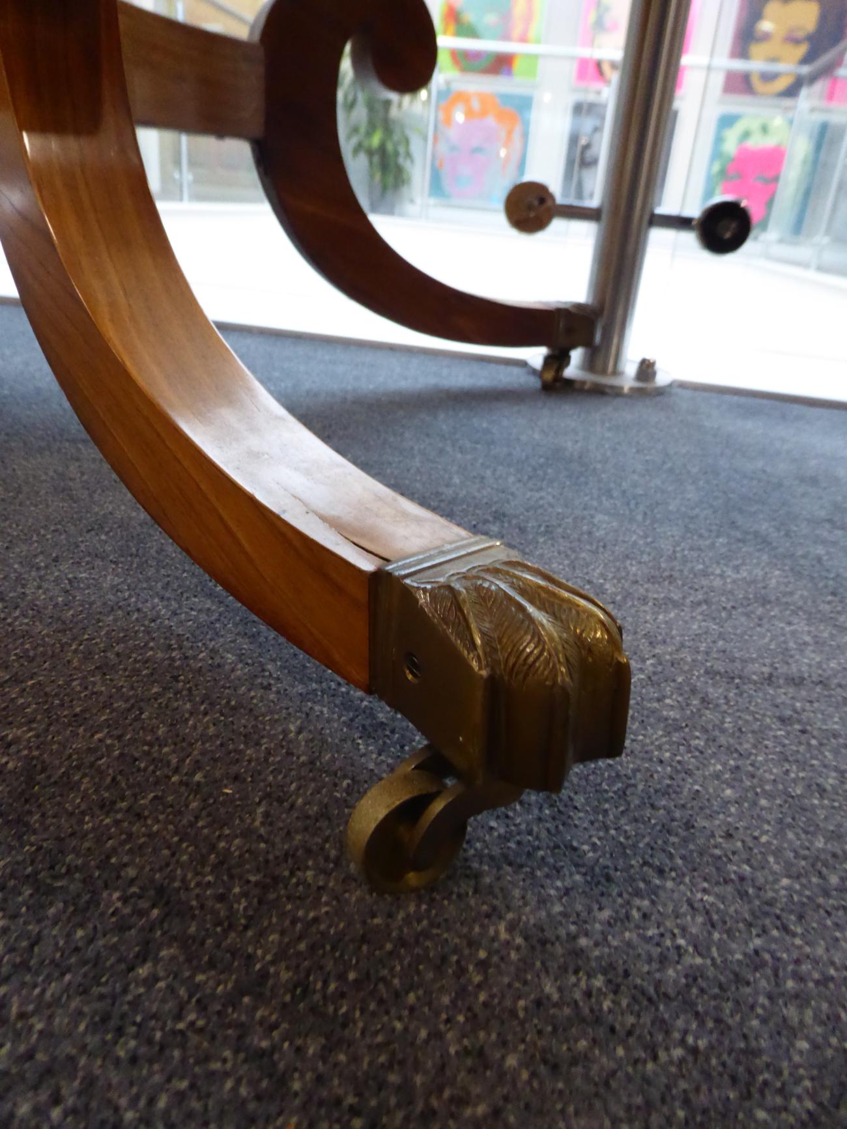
From the camera's viewpoint, the farther of the circular metal base plate and point [444, 590] is the circular metal base plate.
Out of point [797, 80] and point [188, 950], closest to the camera is point [188, 950].
Along the camera's viewing axis, point [511, 756] is 20.4 inches out.
Point [188, 950] and the circular metal base plate located at [609, 382] sit about 29.9 inches from each other.
As the crow flies, point [797, 80] to point [511, 756] is 46.2 inches.
